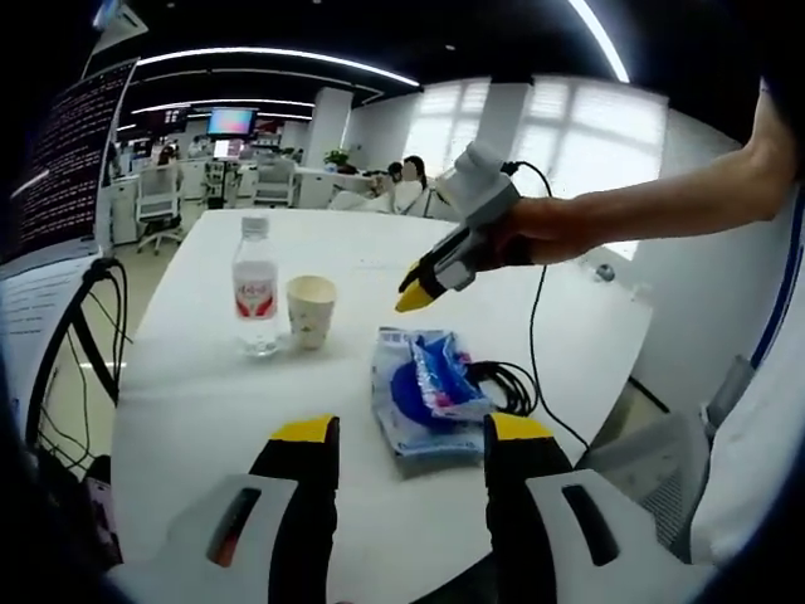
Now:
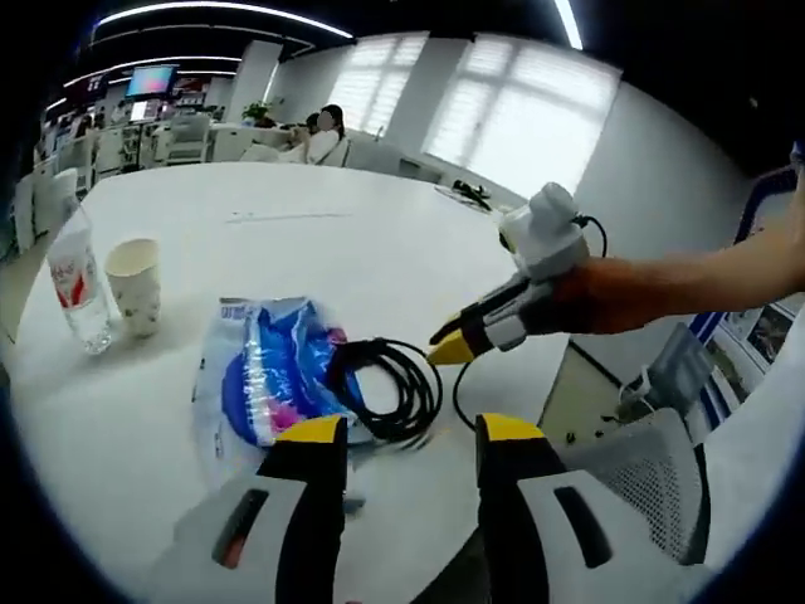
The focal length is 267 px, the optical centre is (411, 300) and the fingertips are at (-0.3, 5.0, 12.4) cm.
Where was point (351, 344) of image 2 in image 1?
[474, 364]
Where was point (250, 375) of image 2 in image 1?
[420, 376]
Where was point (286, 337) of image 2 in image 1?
[437, 356]
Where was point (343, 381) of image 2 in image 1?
[478, 387]
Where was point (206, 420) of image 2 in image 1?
[385, 404]
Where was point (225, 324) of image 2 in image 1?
[388, 344]
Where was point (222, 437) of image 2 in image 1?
[396, 415]
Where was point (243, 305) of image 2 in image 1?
[399, 332]
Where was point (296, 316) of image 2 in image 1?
[443, 342]
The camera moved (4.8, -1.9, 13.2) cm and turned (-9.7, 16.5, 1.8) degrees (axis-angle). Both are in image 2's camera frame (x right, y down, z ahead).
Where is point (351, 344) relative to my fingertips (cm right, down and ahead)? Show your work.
In image 1: (474, 364)
Lens distortion: too large to triangulate
Depth: about 26.0 cm
Right of the camera: about -6.0 cm
Down from the camera: about 4.4 cm
From the fingertips = (right, down, depth) - fingertips = (-6.0, 4.4, 26.0) - (-0.3, 5.0, 12.4) = (-5.7, -0.6, 13.6) cm
Is that point where the fingertips would close? no
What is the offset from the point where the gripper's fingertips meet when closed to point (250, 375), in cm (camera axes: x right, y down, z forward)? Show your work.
In image 1: (420, 376)
Lens distortion: too large to triangulate
Depth: about 17.1 cm
Right of the camera: about -12.2 cm
Down from the camera: about 5.7 cm
From the fingertips = (right, down, depth) - fingertips = (-12.2, 5.7, 17.1) - (-0.3, 5.0, 12.4) = (-11.9, 0.7, 4.7) cm
Is that point where the fingertips would close? no
